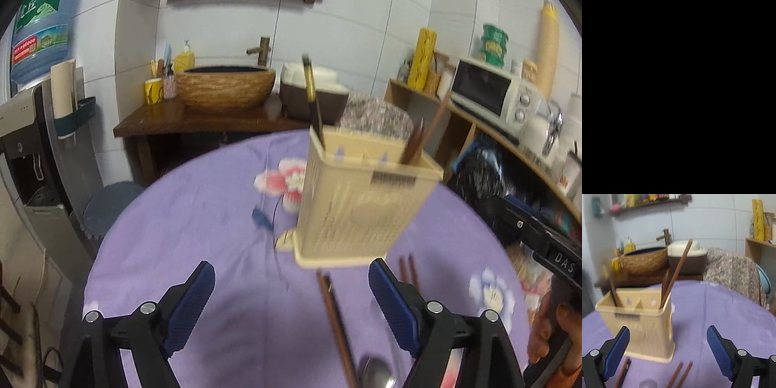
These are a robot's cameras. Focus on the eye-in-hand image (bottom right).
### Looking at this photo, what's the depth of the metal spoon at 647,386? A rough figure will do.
Close to 200mm.

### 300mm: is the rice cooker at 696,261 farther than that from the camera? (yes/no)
yes

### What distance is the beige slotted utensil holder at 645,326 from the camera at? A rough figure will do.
It's about 200mm away.

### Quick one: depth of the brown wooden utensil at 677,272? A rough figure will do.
About 215mm from the camera.

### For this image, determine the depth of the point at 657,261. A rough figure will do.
The point at 657,261 sits about 792mm away.

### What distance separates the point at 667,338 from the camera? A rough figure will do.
The point at 667,338 sits about 226mm away.

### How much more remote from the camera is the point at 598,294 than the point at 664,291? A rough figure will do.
Approximately 697mm.

